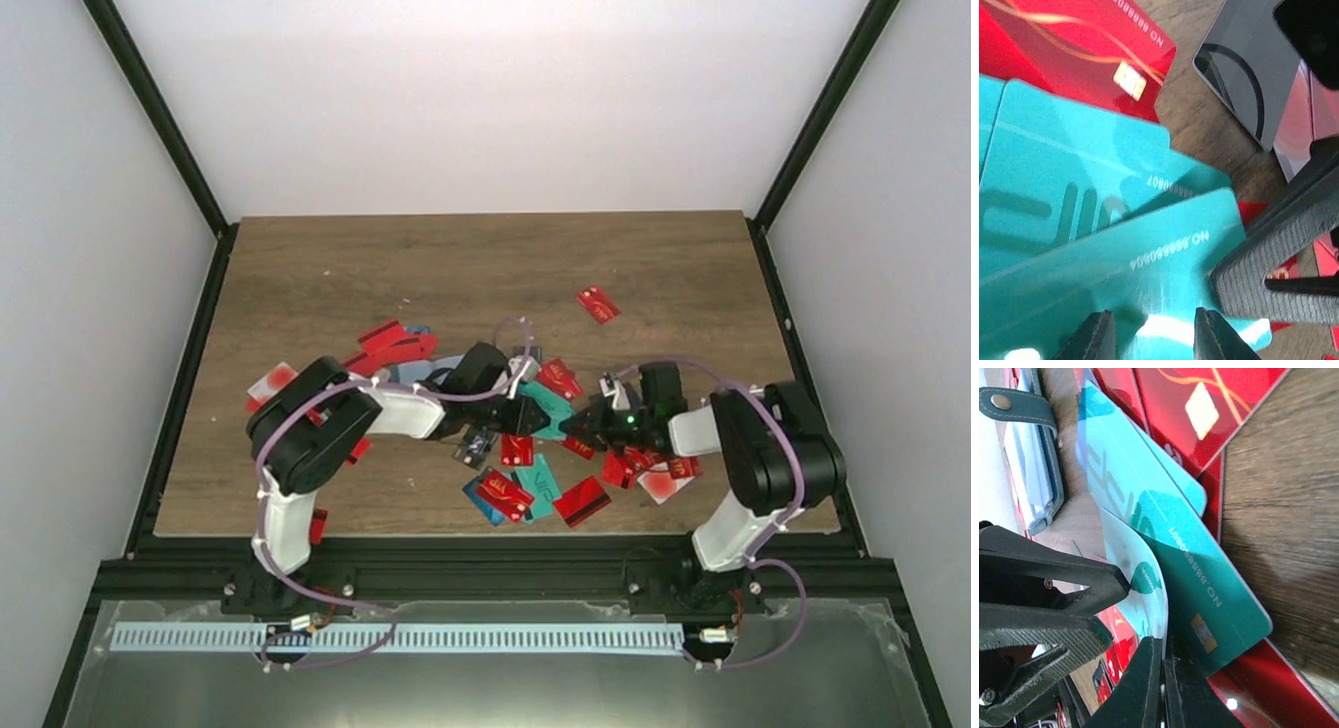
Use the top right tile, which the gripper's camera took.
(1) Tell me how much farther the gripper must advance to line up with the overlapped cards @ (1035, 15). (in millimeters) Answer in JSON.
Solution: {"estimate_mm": 41}
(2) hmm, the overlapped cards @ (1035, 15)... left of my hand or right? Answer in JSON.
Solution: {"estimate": "left"}
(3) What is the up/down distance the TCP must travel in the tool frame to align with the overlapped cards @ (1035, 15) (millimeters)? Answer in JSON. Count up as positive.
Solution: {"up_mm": 74}
